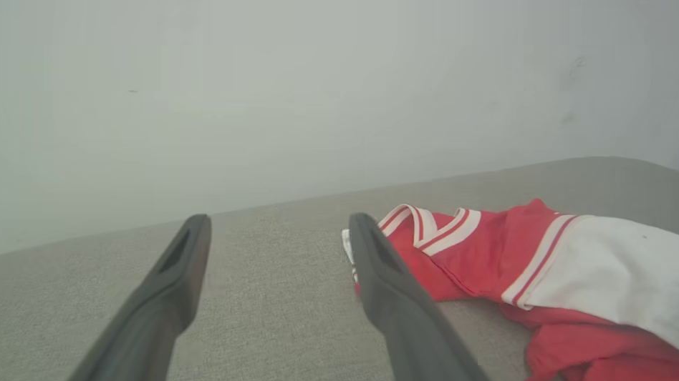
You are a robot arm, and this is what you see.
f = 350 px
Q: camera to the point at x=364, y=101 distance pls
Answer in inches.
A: 25.3 inches.
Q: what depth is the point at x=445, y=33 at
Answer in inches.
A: 25.4 inches.
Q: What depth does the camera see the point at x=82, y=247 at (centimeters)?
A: 39.3 centimeters.
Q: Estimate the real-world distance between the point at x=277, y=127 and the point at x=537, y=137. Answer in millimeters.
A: 561 millimeters.
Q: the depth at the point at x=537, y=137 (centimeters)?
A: 80.0 centimeters.
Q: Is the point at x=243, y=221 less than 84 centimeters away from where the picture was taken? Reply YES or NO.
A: YES.
